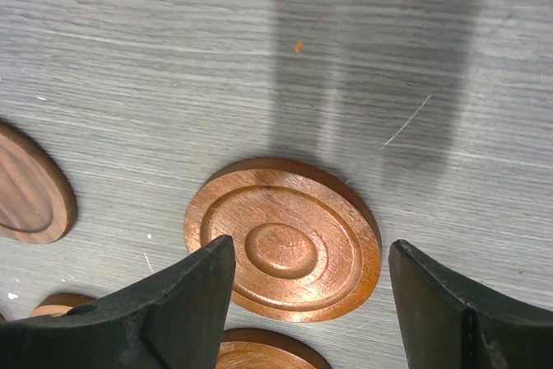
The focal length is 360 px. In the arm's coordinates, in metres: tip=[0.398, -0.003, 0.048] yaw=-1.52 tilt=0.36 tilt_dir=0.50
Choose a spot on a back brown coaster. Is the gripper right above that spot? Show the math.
Back brown coaster: pixel (23, 193)
Spot straight below the gripper: (321, 210)
Offset right in the image ~ -0.181 m
Offset up in the image ~ -0.011 m (as if seen from straight overhead; perspective puts the point's pixel above the landing spot)
Image right, in the arm's axes = (cos(yaw), sin(yaw)) = (cos(-1.52), sin(-1.52)) = (0.051, -0.999)
Image up, in the arm's axes = (-sin(yaw), cos(yaw)) = (0.999, 0.051)
Move = offset right * image right + offset up * image up = -0.181 * (0.051, -0.999) + (-0.011) * (0.999, 0.051) = (-0.020, 0.180) m
New position = tip + move = (0.398, -0.003) + (-0.020, 0.180) = (0.378, 0.177) m
Length of the move = sqrt((-0.020)**2 + 0.180**2) = 0.181 m
Lined up (within 0.02 m)? 0.181 >= 0.02, so no
